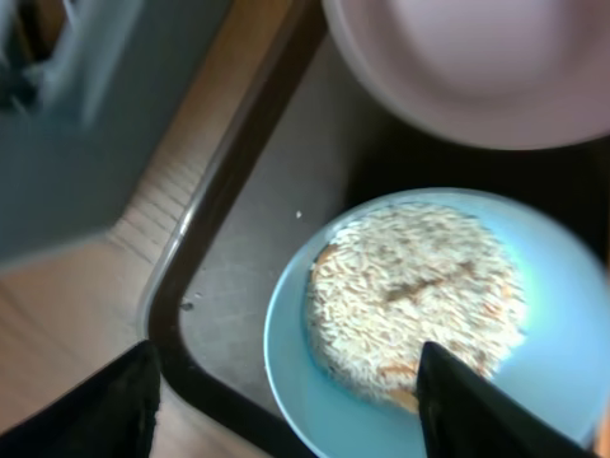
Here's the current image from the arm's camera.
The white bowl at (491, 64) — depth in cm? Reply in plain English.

Roughly 16.5 cm.

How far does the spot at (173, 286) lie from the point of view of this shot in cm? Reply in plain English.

The depth is 20.1 cm.

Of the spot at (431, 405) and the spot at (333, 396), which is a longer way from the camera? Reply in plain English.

It would be the spot at (333, 396).

